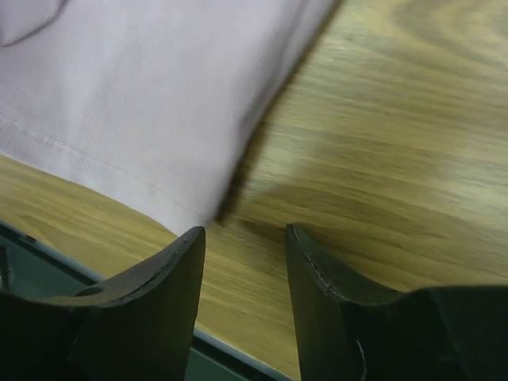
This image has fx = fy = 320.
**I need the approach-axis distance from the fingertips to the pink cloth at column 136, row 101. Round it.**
Roughly 6 cm

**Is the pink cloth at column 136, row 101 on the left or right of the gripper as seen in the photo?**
Left

